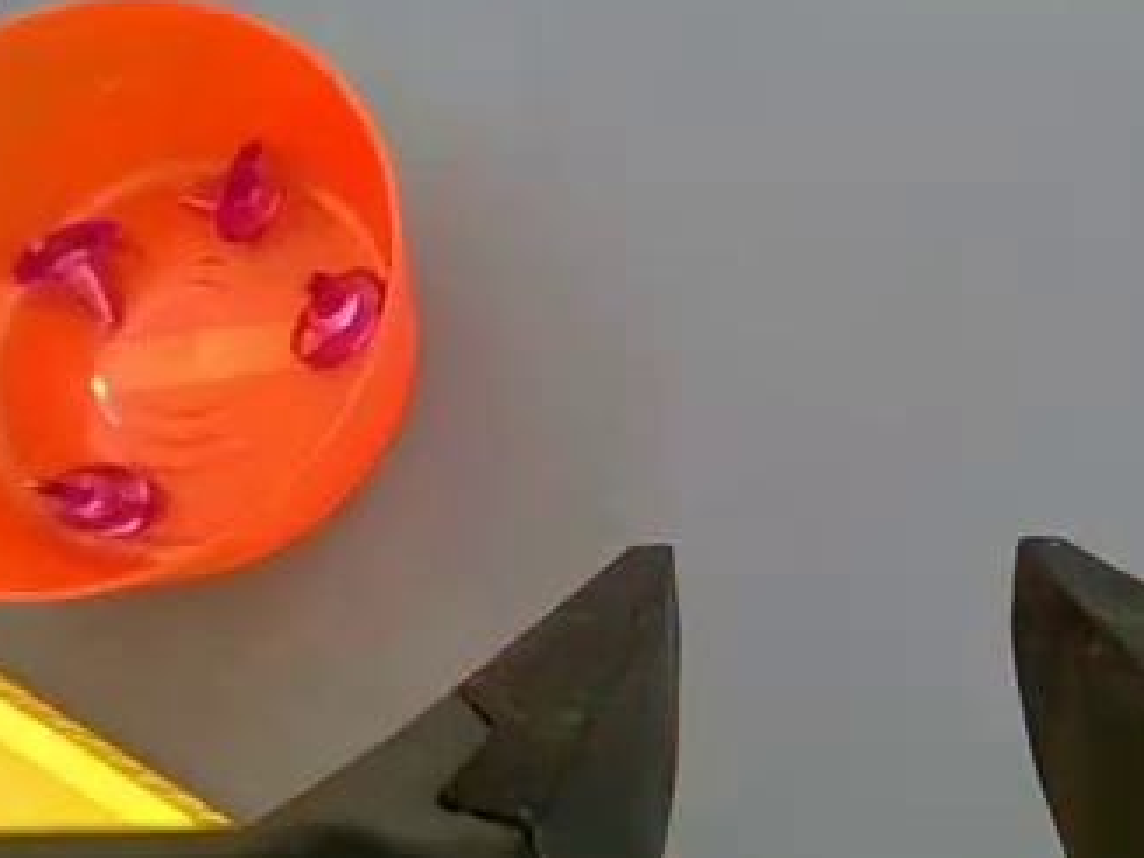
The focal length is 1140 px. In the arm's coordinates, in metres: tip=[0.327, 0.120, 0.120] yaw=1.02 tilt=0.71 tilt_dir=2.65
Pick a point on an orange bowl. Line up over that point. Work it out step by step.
Orange bowl: at (92, 281)
Going straight down, the gripper lands at: (818, 725)
Gap right in the picture: about -0.154 m
Gap up in the picture: about 0.091 m
Picture right, in the arm's axes = (cos(yaw), sin(yaw)) = (cos(1.02), sin(1.02)) = (0.523, 0.852)
Picture up, in the arm's axes = (-sin(yaw), cos(yaw)) = (-0.852, 0.523)
Move = gap right * picture right + gap up * picture up = -0.154 * (0.523, 0.852) + 0.091 * (-0.852, 0.523) = (-0.158, -0.084) m
New position = tip + move = (0.327, 0.120) + (-0.158, -0.084) = (0.169, 0.036) m
Length of the move = sqrt((-0.158)^2 + (-0.084)^2) = 0.179 m
Lined up to begin with (within 0.02 m)? 0.179 >= 0.02, so no
